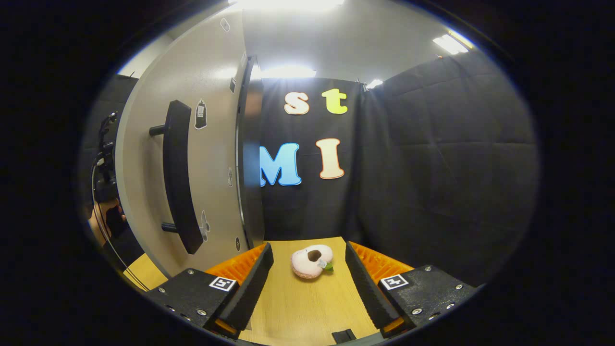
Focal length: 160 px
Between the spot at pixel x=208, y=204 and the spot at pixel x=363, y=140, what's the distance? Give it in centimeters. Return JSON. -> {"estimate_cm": 100.5}
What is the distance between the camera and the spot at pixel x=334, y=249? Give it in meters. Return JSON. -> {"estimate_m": 0.701}
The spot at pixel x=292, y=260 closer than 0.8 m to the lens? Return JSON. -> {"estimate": true}
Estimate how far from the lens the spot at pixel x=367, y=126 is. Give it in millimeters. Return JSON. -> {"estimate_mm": 970}
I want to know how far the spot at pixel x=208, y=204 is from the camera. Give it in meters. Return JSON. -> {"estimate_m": 0.198}
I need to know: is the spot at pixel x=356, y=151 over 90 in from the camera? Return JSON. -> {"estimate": false}
